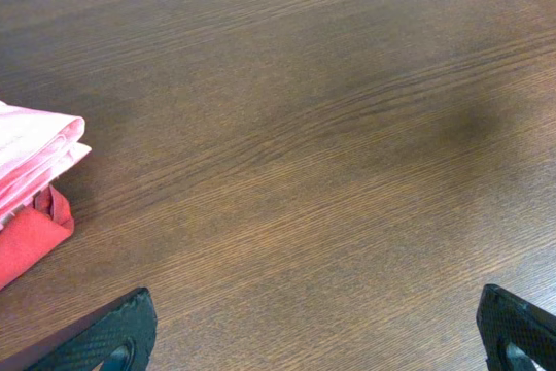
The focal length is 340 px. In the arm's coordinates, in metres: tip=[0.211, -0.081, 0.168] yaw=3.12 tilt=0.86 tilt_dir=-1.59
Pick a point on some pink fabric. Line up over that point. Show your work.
Pink fabric: at (35, 148)
Where the gripper would land: (317, 321)
Error right in the picture ≈ -0.212 m
Error up in the picture ≈ 0.116 m
Picture right, in the arm's axes = (cos(yaw), sin(yaw)) = (cos(3.12), sin(3.12)) = (-1.000, 0.022)
Picture up, in the arm's axes = (-sin(yaw), cos(yaw)) = (-0.022, -1.000)
Move = error right × picture right + error up × picture up = -0.212 × (-1.000, 0.022) + 0.116 × (-0.022, -1.000) = (0.209, -0.121) m
Target = tip + move = (0.211, -0.081) + (0.209, -0.121) = (0.420, -0.202) m
Distance to move = √(0.209² + (-0.121)²) = 0.241 m
Lined up before the move (within 0.02 m)? 0.241 ≥ 0.02, so no
